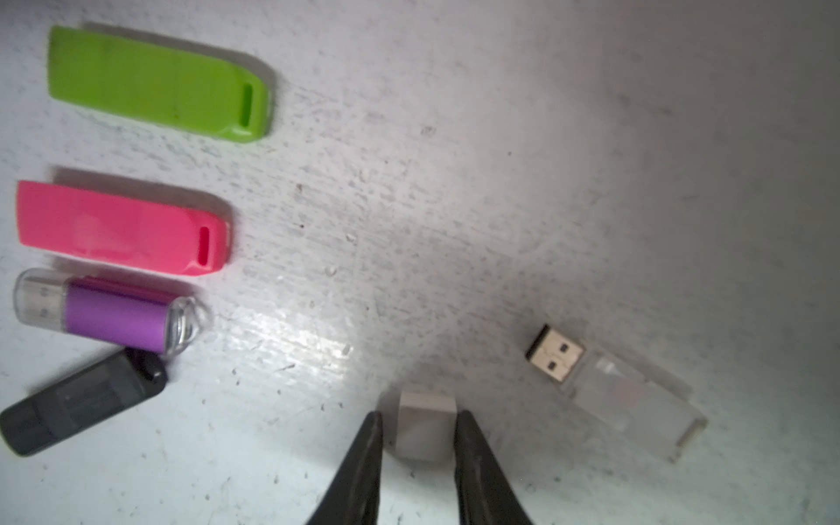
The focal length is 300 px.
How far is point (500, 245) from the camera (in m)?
0.088
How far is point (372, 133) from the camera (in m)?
0.084
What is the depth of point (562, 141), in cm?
8.4
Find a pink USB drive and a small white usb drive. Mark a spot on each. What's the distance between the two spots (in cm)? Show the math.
Pink USB drive: at (80, 223), depth ≈ 8.3 cm
Small white usb drive: at (584, 369), depth ≈ 8.5 cm
Difference in the image plane ≈ 14.8 cm
Depth difference = 8.5 - 8.3 = 0.2 cm
Straight-line distance = √(difference in the image plane² + depth difference²) = √(14.8² + 0.2²) = 14.8 cm
